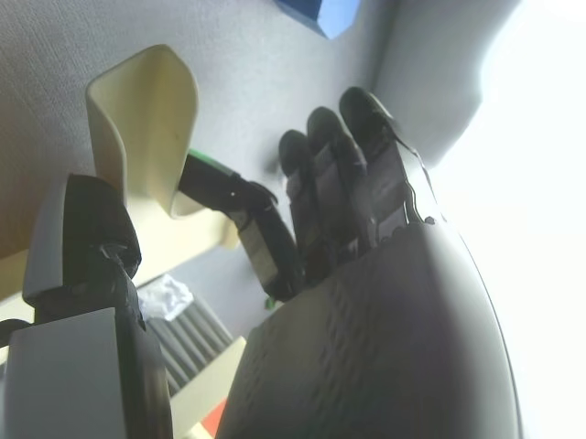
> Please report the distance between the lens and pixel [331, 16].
151 millimeters.
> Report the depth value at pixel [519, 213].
304 millimeters.
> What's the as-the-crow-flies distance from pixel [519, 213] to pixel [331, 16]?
267 millimeters.
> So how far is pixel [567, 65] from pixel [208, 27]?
241 millimeters.
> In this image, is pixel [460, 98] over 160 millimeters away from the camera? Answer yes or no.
Yes.
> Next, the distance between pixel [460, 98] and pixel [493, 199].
114 millimeters.
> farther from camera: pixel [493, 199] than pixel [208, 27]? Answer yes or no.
Yes.
